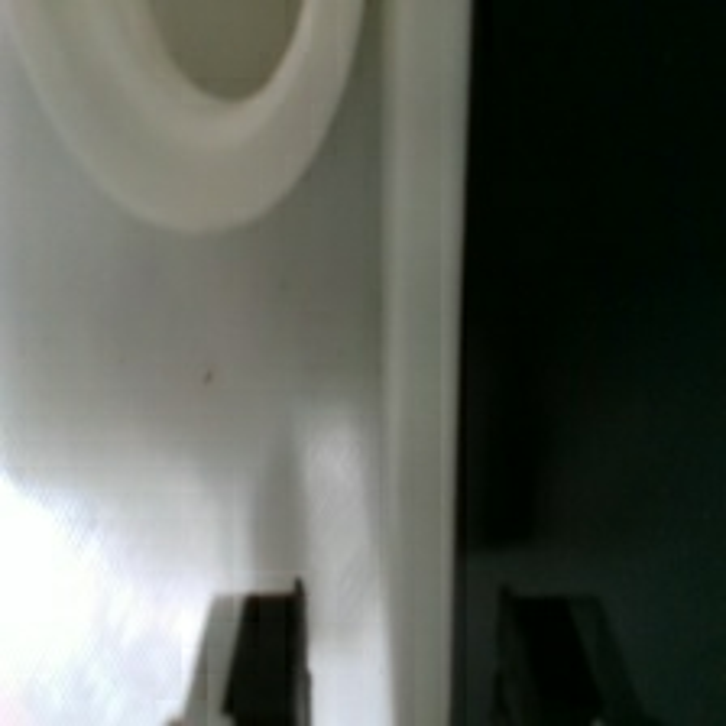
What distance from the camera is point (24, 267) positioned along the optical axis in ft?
0.253

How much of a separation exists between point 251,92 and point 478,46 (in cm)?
3.3

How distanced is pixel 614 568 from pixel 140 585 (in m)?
0.085

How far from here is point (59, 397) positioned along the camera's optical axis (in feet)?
0.267

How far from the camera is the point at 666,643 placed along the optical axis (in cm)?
9.9

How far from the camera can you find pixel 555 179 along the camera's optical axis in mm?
80

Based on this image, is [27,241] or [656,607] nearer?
[27,241]

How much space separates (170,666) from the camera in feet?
0.304

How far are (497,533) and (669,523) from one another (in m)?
0.032

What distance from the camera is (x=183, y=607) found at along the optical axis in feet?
0.296

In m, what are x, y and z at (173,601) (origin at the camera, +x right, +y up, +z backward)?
(-0.034, -0.024, -0.090)

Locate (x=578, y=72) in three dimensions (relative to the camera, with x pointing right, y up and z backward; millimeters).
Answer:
(31, 24, -77)

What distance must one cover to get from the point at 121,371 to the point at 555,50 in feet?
0.236

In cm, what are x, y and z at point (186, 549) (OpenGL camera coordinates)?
(-3.1, -1.9, -8.8)

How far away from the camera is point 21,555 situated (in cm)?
8.7

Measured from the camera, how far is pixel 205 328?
0.264 feet

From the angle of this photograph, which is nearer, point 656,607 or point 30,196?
point 30,196

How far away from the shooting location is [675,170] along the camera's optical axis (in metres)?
0.081
